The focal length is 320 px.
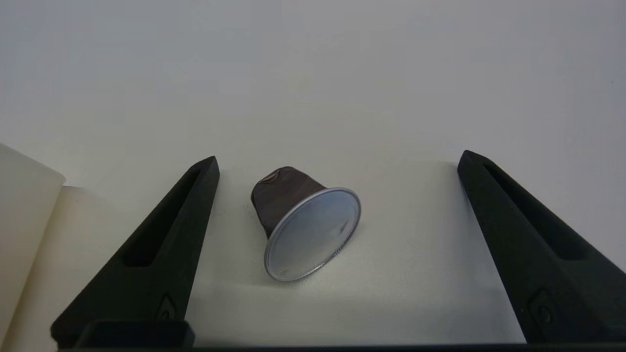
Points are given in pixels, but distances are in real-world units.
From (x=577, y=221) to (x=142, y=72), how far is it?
0.20 metres

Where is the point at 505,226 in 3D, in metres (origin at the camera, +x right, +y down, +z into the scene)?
(0.053, 0.013, 0.089)

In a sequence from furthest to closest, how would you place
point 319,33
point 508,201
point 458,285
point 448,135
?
point 319,33, point 448,135, point 458,285, point 508,201

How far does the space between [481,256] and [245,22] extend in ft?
0.51

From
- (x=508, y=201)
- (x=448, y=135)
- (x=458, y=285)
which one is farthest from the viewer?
(x=448, y=135)

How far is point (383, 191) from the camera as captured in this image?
0.404 ft

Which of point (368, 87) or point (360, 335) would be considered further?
point (368, 87)

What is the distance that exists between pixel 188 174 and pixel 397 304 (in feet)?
0.27

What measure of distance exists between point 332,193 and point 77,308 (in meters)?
0.06

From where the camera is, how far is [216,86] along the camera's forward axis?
0.15 m

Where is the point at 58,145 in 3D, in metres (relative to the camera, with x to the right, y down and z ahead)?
(-0.114, -0.015, 0.137)

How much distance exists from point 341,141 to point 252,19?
0.09 m

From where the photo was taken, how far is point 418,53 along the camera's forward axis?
0.494ft

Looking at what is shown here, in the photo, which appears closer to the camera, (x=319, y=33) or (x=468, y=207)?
(x=468, y=207)

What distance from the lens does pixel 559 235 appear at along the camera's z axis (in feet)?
0.26

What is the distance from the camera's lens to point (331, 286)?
0.11 metres

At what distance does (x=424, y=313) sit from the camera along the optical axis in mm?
105

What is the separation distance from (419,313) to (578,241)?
0.168ft

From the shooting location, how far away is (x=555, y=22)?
0.511 feet

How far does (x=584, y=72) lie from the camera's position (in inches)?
5.63

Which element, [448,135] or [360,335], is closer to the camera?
[360,335]

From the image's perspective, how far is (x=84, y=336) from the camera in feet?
0.19

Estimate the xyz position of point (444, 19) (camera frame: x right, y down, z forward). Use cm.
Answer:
(6.4, -8.2, 15.9)
